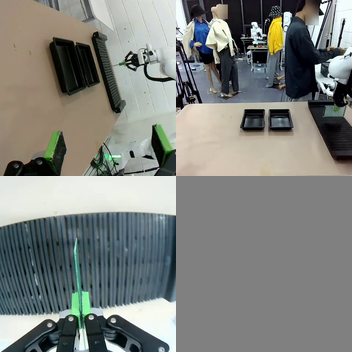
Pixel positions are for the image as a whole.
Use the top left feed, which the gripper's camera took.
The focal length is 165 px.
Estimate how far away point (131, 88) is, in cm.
208.1
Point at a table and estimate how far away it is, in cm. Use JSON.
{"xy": [13, 83], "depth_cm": 32.1}
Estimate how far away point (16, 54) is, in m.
0.35
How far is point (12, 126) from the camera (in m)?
0.28
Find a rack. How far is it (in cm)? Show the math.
Pixel: (108, 76)
Opposite edges: (97, 32), (120, 112)
Size in pixels = √((120 − 97)² + (112 − 32)²) = 83 px
Physical size ≈ 47.9 cm
Distance = focal length × physical size ÷ size in pixels = 165 × 47.9 ÷ 83 = 95.2 cm
